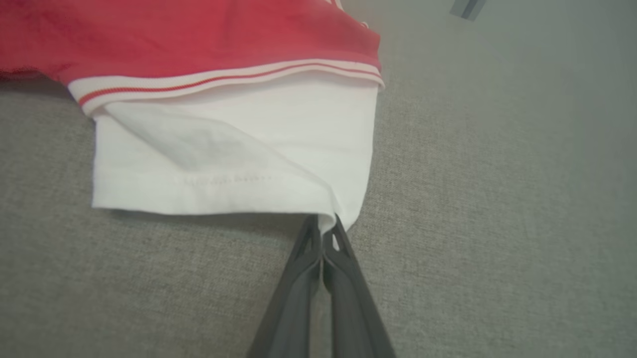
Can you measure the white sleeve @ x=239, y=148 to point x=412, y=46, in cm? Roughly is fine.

Best guess: 19 cm.

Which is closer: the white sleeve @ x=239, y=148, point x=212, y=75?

The white sleeve @ x=239, y=148 is closer to the camera.

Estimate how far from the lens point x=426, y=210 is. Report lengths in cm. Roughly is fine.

Roughly 12 cm from the viewpoint.

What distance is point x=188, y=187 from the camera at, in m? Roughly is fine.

It's 0.09 m away.

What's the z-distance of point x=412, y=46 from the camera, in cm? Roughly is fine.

Point x=412, y=46 sits about 21 cm away.

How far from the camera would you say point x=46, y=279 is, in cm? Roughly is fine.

Maybe 9 cm.

